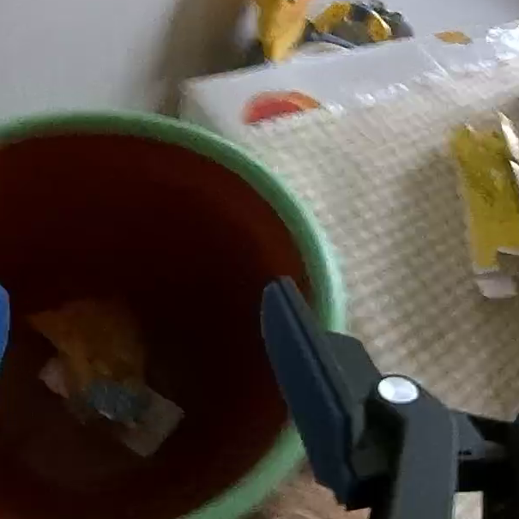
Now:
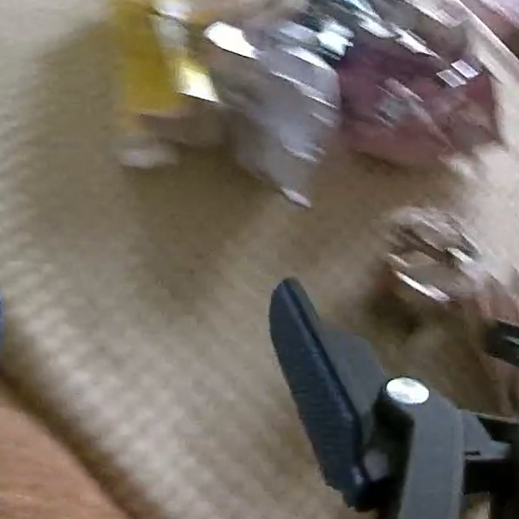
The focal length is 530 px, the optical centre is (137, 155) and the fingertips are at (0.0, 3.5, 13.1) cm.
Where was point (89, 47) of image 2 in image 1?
[438, 177]
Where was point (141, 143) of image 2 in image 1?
[494, 276]
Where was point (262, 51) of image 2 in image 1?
out of view
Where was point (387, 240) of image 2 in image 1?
out of view
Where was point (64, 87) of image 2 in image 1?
[421, 212]
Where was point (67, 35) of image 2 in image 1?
[419, 161]
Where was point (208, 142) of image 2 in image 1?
out of view
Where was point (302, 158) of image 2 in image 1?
out of view
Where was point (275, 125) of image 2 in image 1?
out of view
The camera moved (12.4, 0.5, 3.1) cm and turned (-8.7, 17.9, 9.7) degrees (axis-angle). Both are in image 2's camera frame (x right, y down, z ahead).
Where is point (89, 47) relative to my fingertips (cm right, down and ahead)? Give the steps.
In image 1: (438, 177)
Lens distortion: too large to triangulate
Estimated depth ≈ 33.2 cm
Right of the camera = (x - centre x) · depth / focal length = (89 - 137) · 33.2 / 530 = -3.0 cm
Down from the camera = (y - centre y) · depth / focal length = (47 - 155) · 33.2 / 530 = -6.8 cm
From the fingertips = (right, down, depth) - fingertips = (-3.0, -6.8, 33.2) - (0.0, 3.5, 13.1) = (-3.0, -10.3, 20.1) cm
Would the fingertips close on that exact spot? no
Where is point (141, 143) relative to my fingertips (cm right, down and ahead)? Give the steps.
In image 1: (494, 276)
Lens distortion: too large to triangulate
Estimated depth ≈ 28.6 cm
Right of the camera = (x - centre x) · depth / focal length = (141 - 137) · 28.6 / 530 = 0.2 cm
Down from the camera = (y - centre y) · depth / focal length = (143 - 155) · 28.6 / 530 = -0.6 cm
From the fingertips = (right, down, depth) - fingertips = (0.2, -0.6, 28.6) - (0.0, 3.5, 13.1) = (0.2, -4.1, 15.5) cm
Would the fingertips close on that exact spot? no
